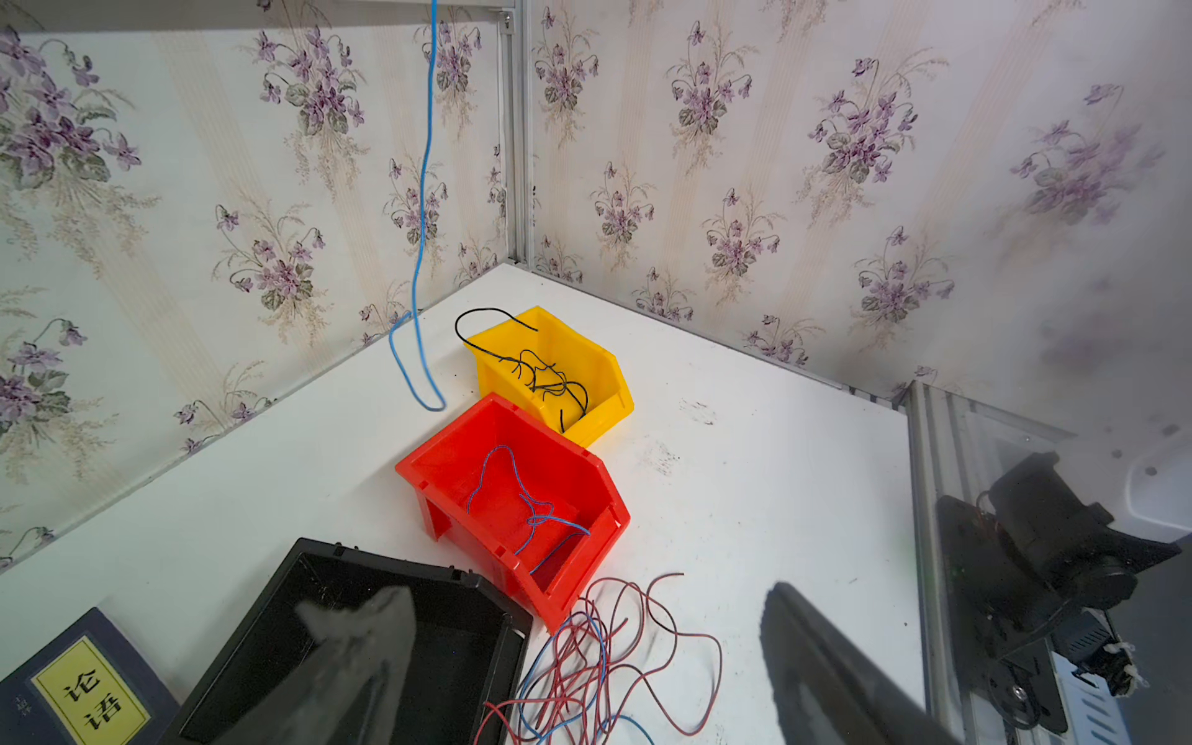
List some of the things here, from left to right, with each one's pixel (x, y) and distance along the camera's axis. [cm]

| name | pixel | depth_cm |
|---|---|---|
| black plastic bin | [469, 650] | 33.2 |
| red plastic bin | [551, 572] | 38.4 |
| red wire | [577, 702] | 30.3 |
| yellow plastic bin | [582, 361] | 53.3 |

